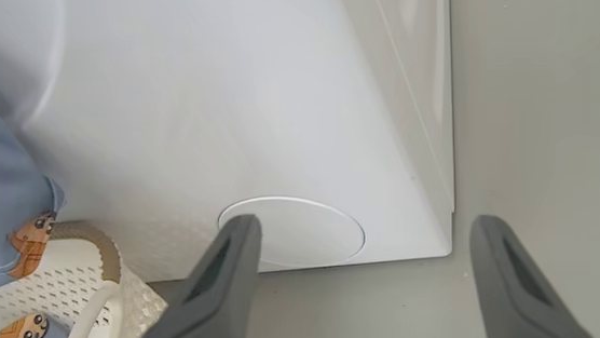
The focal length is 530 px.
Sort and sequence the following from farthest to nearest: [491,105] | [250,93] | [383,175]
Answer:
[491,105] > [383,175] > [250,93]

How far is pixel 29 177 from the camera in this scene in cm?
32.3

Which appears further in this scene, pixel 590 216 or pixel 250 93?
pixel 590 216

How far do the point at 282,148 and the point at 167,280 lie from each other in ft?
0.849

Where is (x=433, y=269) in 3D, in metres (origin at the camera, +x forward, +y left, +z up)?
(0.410, -0.105, -0.078)

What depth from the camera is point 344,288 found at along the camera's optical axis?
1.430 feet

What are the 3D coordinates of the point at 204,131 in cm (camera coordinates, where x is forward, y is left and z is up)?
(29.9, 5.3, 2.2)

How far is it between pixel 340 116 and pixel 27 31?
16.2cm

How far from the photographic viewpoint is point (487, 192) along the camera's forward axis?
0.423 meters

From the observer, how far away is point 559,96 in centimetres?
44.0

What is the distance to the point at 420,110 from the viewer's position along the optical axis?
1.108 feet

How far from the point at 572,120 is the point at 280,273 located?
0.929 ft

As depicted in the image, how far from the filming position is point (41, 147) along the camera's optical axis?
0.334m

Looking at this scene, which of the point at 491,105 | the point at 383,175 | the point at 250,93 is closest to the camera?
the point at 250,93

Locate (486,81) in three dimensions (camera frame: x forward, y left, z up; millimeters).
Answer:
(485, -177, 83)

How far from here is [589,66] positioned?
44.3 cm

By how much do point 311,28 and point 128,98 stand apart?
0.368 feet

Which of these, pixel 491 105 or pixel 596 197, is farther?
pixel 491 105

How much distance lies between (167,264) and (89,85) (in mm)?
231

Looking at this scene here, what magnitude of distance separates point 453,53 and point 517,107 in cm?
9.9

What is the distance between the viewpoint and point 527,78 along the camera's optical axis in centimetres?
46.5

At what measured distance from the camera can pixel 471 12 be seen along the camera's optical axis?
543mm

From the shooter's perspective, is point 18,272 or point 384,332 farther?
point 384,332
